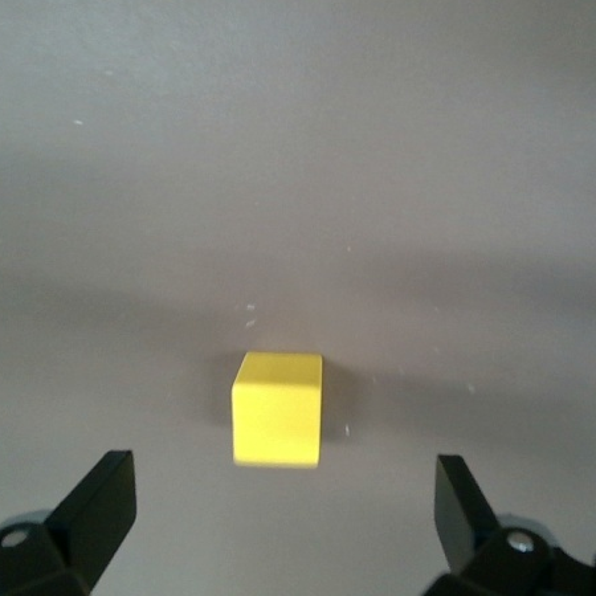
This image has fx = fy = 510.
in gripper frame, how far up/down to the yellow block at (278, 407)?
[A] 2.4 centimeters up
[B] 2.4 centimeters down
B
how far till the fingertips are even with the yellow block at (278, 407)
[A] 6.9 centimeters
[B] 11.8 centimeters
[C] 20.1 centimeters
B
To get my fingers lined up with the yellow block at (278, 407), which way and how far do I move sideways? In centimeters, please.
1.3 centimeters to the left
